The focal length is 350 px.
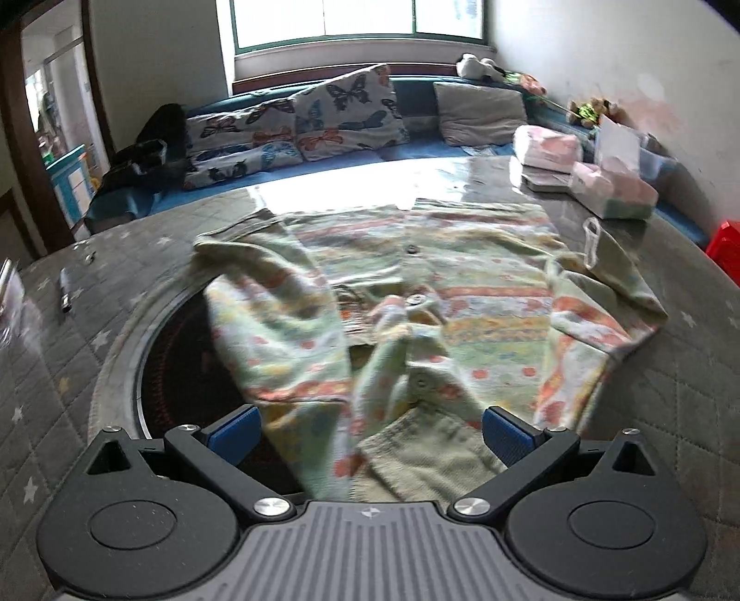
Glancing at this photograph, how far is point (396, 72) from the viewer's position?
6.178 ft

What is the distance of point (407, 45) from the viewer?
1.969 metres

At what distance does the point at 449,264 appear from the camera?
11.64 inches

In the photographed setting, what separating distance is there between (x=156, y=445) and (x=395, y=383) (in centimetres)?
14.8

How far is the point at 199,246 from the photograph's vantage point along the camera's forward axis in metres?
0.315

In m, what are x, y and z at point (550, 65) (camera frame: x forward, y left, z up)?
(1.619, -1.241, 1.784)

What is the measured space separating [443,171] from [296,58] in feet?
7.515

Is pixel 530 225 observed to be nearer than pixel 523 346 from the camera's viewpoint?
No

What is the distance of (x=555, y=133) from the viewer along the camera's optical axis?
47.3 cm

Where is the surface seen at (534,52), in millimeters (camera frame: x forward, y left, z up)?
(1682, -1186, 1967)

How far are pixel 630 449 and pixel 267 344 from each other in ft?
0.703

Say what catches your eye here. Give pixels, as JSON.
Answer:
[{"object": "grey quilted counter", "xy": [684, 397]}]

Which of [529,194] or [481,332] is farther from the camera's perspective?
[529,194]

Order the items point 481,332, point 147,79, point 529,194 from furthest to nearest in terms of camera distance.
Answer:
point 147,79
point 529,194
point 481,332

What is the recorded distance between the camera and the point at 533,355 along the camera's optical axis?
0.212m

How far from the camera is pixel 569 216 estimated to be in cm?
36.9

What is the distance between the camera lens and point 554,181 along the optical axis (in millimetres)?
431

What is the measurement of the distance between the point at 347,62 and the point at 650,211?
2.465 metres
